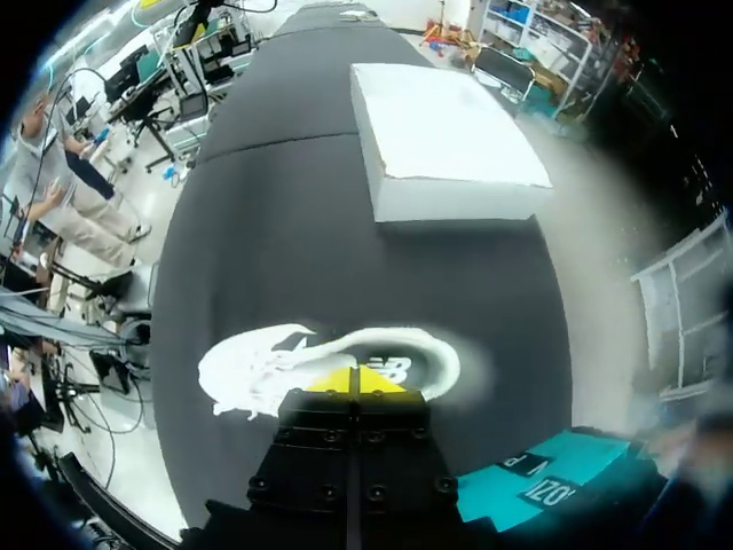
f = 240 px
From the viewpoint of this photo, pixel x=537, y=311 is 12.0 in away.
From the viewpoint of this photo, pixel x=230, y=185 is 14.9 in away.
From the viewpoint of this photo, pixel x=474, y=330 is 11.7 in away.
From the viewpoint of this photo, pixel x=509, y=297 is 12.3 in away.
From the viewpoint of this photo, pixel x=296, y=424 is 2.8 in away.
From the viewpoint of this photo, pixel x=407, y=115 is 11.8 in away.
